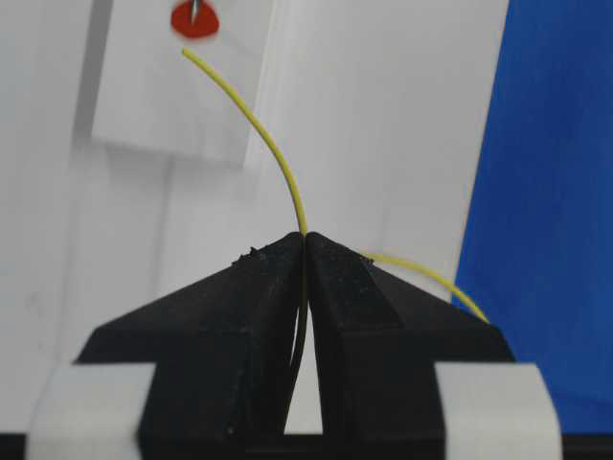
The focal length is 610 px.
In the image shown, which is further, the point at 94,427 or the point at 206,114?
the point at 206,114

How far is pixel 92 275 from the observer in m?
0.238

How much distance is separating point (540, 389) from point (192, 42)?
0.591 feet

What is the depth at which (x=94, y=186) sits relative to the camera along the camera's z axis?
0.772 feet

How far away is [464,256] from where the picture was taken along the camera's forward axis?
0.247m

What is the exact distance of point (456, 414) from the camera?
0.211 ft

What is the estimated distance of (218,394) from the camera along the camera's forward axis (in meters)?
0.066

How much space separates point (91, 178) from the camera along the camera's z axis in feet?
0.771

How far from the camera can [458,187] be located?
24.4cm

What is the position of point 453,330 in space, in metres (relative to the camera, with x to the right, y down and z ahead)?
(0.020, 0.013, 0.077)

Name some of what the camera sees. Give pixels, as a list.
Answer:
- solder [279, 163]

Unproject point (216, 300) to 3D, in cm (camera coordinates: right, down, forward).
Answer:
(-1.2, 1.1, 9.2)

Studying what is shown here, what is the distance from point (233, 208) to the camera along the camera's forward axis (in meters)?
0.239

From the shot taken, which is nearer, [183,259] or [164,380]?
[164,380]

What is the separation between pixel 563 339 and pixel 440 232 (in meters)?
0.070

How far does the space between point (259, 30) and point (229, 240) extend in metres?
0.080

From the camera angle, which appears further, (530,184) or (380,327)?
(530,184)

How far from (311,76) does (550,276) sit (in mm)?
126
